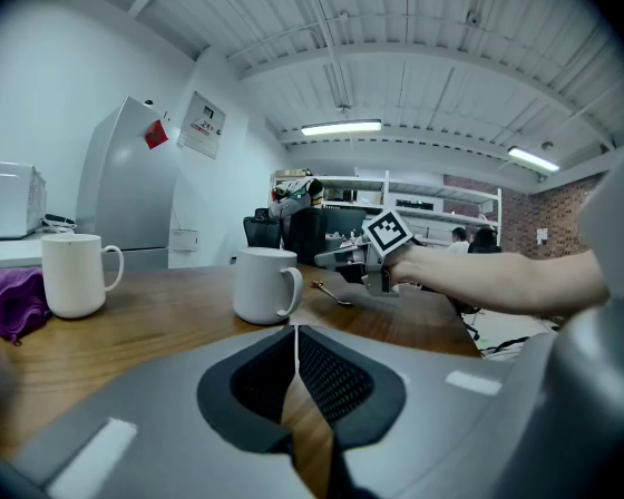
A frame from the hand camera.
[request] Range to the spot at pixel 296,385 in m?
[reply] 0.13 m.
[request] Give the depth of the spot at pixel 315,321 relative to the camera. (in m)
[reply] 0.24 m.
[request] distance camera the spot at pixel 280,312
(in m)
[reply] 0.21 m.
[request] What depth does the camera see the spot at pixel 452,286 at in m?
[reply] 0.21 m.
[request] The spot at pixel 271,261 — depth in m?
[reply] 0.20 m.
